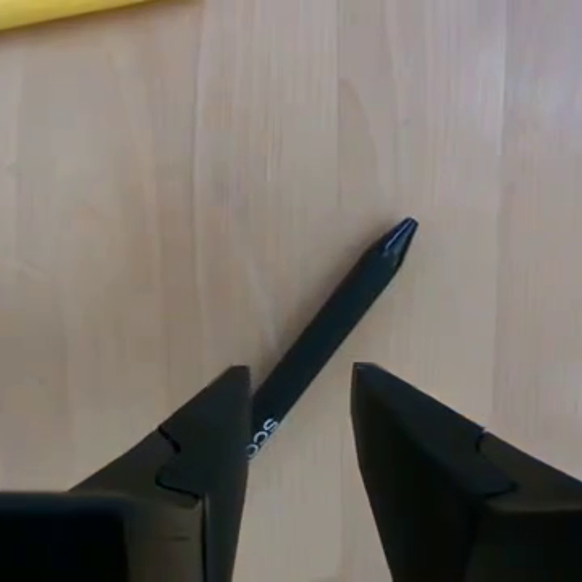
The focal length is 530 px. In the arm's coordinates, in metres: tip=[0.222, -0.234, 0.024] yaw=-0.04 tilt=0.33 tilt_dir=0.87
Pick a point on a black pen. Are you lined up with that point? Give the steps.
Black pen: pixel (338, 324)
Spot straight below the gripper: (253, 359)
Error right in the image ≈ 0.022 m
Error up in the image ≈ 0.009 m
Image right, in the arm's axes = (cos(yaw), sin(yaw)) = (cos(-0.04), sin(-0.04)) = (0.999, -0.040)
Image up, in the arm's axes = (-sin(yaw), cos(yaw)) = (0.040, 0.999)
Move = error right * image right + error up * image up = 0.022 * (0.999, -0.040) + 0.009 * (0.040, 0.999) = (0.022, 0.008) m
Goal = tip + move = (0.222, -0.234) + (0.022, 0.008) = (0.244, -0.226) m
Distance to move = sqrt(0.022^2 + 0.008^2) = 0.023 m
Lined up (within 0.02 m)? 0.023 >= 0.02, so no
